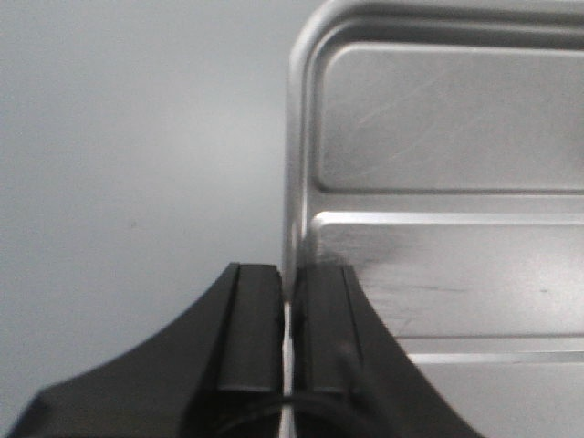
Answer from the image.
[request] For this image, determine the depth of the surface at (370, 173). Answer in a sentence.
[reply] The camera is separated from the surface at (370, 173) by 12.5cm.
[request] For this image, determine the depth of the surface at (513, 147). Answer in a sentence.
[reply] The camera is separated from the surface at (513, 147) by 12.5cm.
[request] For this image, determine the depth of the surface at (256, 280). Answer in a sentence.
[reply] The camera is separated from the surface at (256, 280) by 10.8cm.
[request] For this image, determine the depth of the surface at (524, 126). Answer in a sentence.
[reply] The camera is separated from the surface at (524, 126) by 12.3cm.
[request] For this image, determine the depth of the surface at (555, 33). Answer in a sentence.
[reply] The camera is separated from the surface at (555, 33) by 11.9cm.
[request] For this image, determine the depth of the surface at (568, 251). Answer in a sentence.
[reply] The camera is separated from the surface at (568, 251) by 13.3cm.
